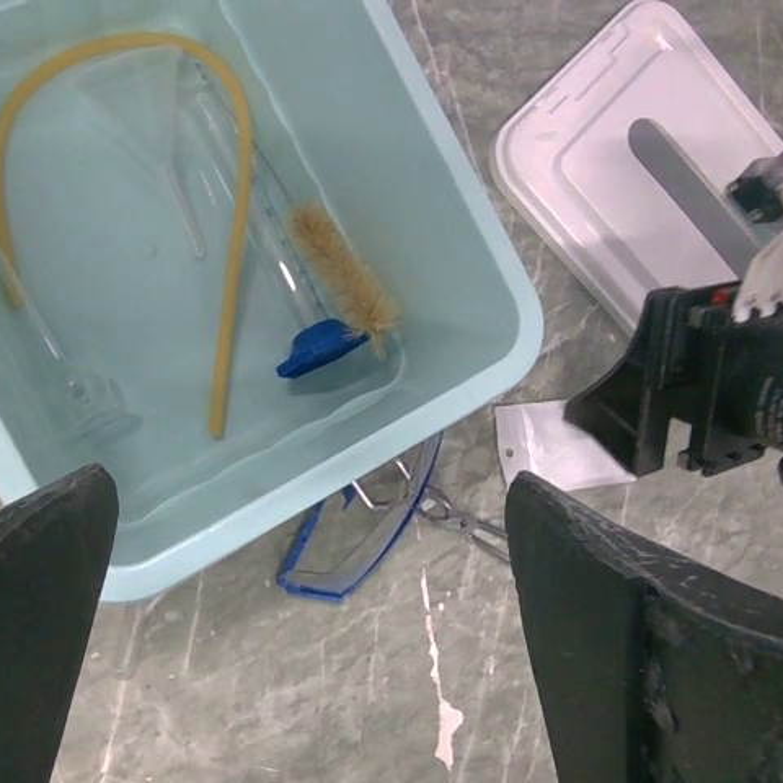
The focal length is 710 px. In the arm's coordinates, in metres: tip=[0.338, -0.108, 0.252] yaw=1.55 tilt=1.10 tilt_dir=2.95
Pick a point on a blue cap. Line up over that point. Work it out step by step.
Blue cap: pixel (327, 338)
Going straight down, the gripper lands at: (219, 498)
Offset right in the picture ≈ 0.061 m
Offset up in the picture ≈ 0.085 m
Picture right, in the arm's axes = (cos(yaw), sin(yaw)) = (cos(1.55), sin(1.55)) = (0.021, 1.000)
Picture up, in the arm's axes = (-sin(yaw), cos(yaw)) = (-1.000, 0.021)
Move = offset right × picture right + offset up × picture up = 0.061 × (0.021, 1.000) + 0.085 × (-1.000, 0.021) = (-0.084, 0.063) m
New position = tip + move = (0.338, -0.108) + (-0.084, 0.063) = (0.254, -0.045) m
Distance to move = √((-0.084)² + 0.063²) = 0.105 m
Lined up before the move (within 0.02 m)? 0.105 ≥ 0.02, so no
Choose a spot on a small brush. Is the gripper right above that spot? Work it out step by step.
Small brush: pixel (351, 281)
Going straight down, the gripper lands at: (219, 498)
Offset right in the picture ≈ 0.071 m
Offset up in the picture ≈ 0.113 m
Picture right, in the arm's axes = (cos(yaw), sin(yaw)) = (cos(1.55), sin(1.55)) = (0.021, 1.000)
Picture up, in the arm's axes = (-sin(yaw), cos(yaw)) = (-1.000, 0.021)
Move = offset right × picture right + offset up × picture up = 0.071 × (0.021, 1.000) + 0.113 × (-1.000, 0.021) = (-0.112, 0.073) m
New position = tip + move = (0.338, -0.108) + (-0.112, 0.073) = (0.226, -0.035) m
Distance to move = √((-0.112)² + 0.073²) = 0.134 m
Lined up (within 0.02 m)? 0.134 ≥ 0.02, so no
